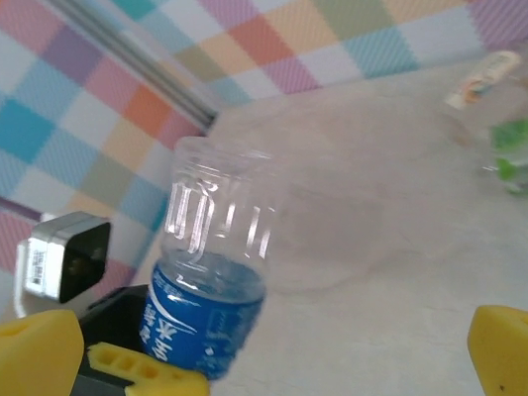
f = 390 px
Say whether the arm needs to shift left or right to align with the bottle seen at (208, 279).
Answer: left
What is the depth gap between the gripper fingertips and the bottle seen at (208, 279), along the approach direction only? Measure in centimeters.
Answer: 8.4
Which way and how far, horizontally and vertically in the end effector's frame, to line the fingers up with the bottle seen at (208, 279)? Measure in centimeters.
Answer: left by 3.1, then down by 5.7
